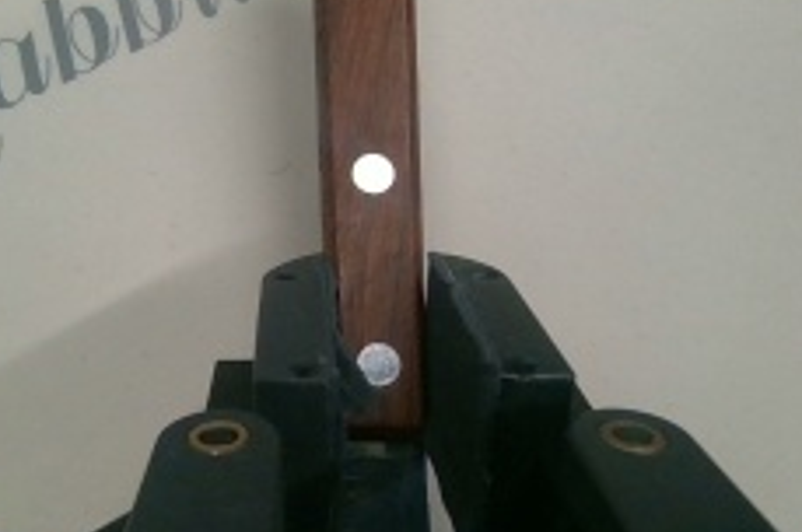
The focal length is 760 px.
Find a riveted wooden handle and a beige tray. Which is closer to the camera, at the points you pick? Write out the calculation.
Riveted wooden handle: at (376, 134), depth ≈ 9.4 cm
Beige tray: at (719, 64), depth ≈ 17.4 cm
Comparison: 9.4 < 17.4
Answer: riveted wooden handle
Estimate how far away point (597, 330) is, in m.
0.142
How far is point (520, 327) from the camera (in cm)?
8.4
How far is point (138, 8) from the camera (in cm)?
13.6
